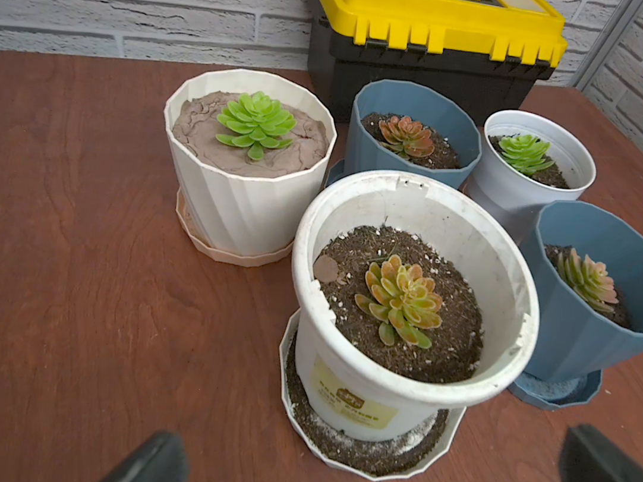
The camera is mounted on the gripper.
is it lined up with the small white pot at (371, 194) within 2 centimeters or not -> no
how far ahead along the gripper direction is the small white pot at (371, 194)
Round it. -> 22 centimeters
Need the left-right offset of the succulent at (406, 305) wrt the fingertips. Round it. -> right: 2 centimeters
How far away along the pointing direction is the succulent at (406, 305) from the gripper fingertips? Round it. -> 15 centimeters
